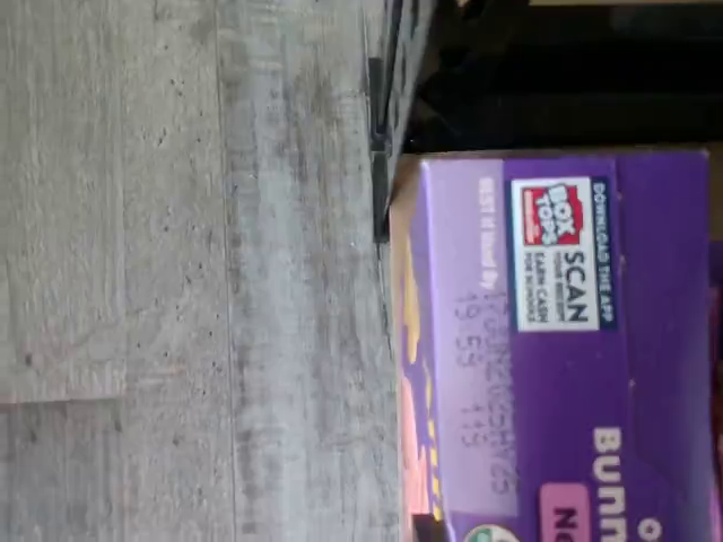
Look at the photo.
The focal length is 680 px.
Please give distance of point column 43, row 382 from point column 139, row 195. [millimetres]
Roughly 115 millimetres.
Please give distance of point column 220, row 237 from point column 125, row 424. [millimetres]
Roughly 115 millimetres.
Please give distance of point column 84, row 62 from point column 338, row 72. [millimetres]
Roughly 146 millimetres.
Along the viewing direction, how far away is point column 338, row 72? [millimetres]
Maybe 401 millimetres.
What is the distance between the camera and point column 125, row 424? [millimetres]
377 millimetres from the camera.
